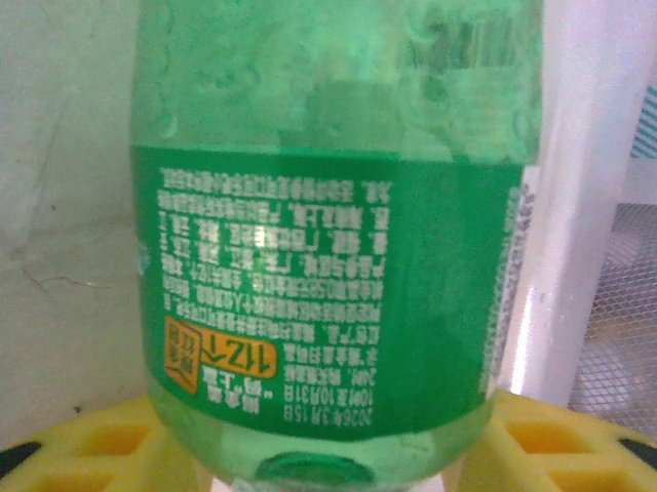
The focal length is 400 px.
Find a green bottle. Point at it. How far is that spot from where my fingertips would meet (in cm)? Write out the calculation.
Where the fingertips would meet: pixel (326, 399), depth ≈ 9.3 cm
Green bottle: pixel (332, 149), depth ≈ 5.0 cm
Forward = object depth - fingertip depth = 5.0 - 9.3 = -4.3 cm
Right of the fingertips ≈ 0.0 cm
Down from the fingertips ≈ -4.7 cm
Distance = sqrt(forward^2 + right^2 + down^2) = sqrt((-4.3)^2 + 0.0^2 + (-4.7)^2) = 6.4 cm
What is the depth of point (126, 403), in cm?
7.6
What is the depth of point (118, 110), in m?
0.072
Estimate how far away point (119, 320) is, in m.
0.080
